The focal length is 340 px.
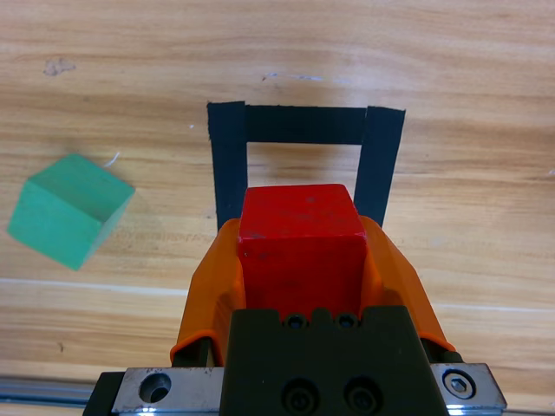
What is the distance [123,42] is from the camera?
0.546ft

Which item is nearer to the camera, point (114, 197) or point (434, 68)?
point (434, 68)

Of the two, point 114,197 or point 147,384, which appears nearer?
point 147,384

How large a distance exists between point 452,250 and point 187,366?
0.186m

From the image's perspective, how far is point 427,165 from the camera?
187 millimetres

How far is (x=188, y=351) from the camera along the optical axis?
0.086 meters

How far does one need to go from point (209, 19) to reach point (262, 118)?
0.052m

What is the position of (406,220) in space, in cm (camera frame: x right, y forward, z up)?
(7.8, 20.5, -0.6)

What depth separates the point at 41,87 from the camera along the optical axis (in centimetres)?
17.9

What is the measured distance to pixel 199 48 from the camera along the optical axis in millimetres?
166

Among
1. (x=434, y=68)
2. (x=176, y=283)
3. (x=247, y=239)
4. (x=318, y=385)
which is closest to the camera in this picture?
(x=318, y=385)

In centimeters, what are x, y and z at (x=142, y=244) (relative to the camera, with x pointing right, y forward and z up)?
(-8.8, 22.5, -2.3)

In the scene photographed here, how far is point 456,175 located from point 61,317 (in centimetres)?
29.6

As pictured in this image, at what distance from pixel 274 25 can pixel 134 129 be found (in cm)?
9.2

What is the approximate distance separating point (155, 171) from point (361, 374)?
0.552 ft

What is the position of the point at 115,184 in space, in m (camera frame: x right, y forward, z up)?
(-0.093, 0.197, 0.015)

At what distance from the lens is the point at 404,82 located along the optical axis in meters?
0.168

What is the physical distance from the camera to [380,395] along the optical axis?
0.062 meters

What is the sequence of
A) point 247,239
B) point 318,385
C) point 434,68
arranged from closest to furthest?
point 318,385, point 247,239, point 434,68

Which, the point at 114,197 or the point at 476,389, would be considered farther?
the point at 114,197

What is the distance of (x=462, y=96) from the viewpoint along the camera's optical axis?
0.556ft

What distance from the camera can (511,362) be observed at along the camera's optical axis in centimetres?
25.8
